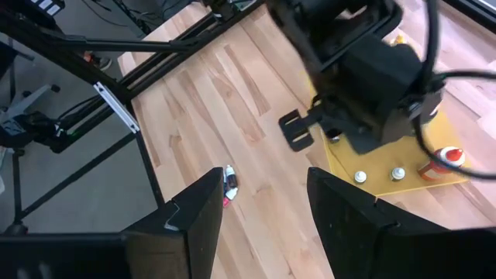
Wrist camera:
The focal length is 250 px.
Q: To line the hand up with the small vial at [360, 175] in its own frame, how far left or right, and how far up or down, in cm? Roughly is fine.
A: 18 cm to the right; 15 cm down
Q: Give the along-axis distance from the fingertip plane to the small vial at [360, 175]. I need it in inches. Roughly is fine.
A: 11 in
